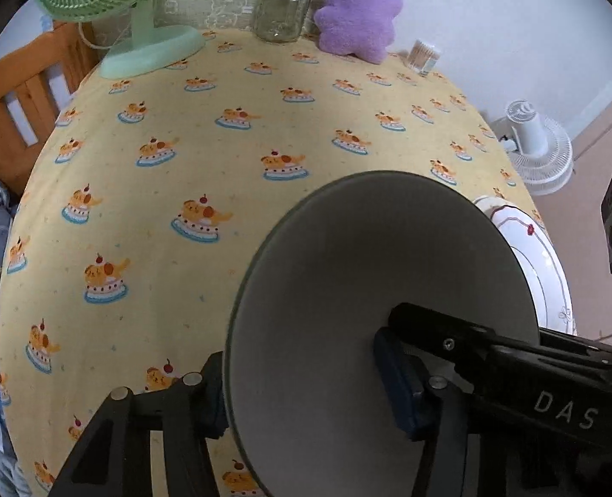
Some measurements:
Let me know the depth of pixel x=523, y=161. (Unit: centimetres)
I'd estimate 51.8 cm.

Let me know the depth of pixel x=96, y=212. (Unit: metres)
It's roughly 0.155 m from the lens.

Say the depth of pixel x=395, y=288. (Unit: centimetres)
Somewhere near 11.3 cm.

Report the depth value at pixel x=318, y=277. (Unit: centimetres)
I'd say 9.6 cm.

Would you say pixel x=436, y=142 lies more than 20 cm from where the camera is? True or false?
True

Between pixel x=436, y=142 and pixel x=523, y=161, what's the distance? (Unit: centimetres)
I'd say 51.1 cm.

